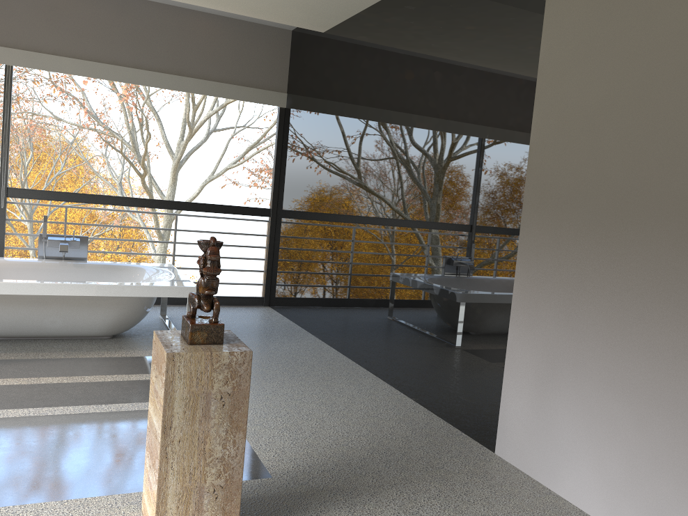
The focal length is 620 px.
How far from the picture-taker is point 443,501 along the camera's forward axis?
8.71 feet

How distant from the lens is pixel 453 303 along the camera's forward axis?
363 cm

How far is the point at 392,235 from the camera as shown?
435cm

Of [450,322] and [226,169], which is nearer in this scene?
[450,322]

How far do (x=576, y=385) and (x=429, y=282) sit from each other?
1310 mm

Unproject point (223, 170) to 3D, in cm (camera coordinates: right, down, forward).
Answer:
(-371, -267, 1896)

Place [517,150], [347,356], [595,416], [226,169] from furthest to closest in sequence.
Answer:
[226,169]
[347,356]
[517,150]
[595,416]

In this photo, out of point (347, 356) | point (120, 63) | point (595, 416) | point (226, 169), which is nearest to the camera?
point (595, 416)

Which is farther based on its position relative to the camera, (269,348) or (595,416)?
(269,348)

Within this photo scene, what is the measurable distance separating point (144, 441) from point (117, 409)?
476 millimetres

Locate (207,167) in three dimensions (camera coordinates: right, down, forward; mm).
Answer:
(-1810, -1205, 8209)

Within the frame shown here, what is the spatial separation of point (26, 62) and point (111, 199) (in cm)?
143

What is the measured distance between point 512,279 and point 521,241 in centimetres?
21

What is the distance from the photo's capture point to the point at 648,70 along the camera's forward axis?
8.09 ft

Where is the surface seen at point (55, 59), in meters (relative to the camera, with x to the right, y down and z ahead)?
(-2.67, -1.83, 5.70)

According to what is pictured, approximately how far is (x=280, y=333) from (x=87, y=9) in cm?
353

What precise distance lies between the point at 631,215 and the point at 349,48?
3.31 metres

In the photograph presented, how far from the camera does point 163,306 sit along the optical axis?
5.82 meters

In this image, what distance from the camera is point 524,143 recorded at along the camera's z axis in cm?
312

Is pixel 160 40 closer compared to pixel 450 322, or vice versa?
pixel 450 322

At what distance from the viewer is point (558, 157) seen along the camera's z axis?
290 centimetres

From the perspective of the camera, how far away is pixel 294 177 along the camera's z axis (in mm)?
6301

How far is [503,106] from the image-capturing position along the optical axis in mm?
3287
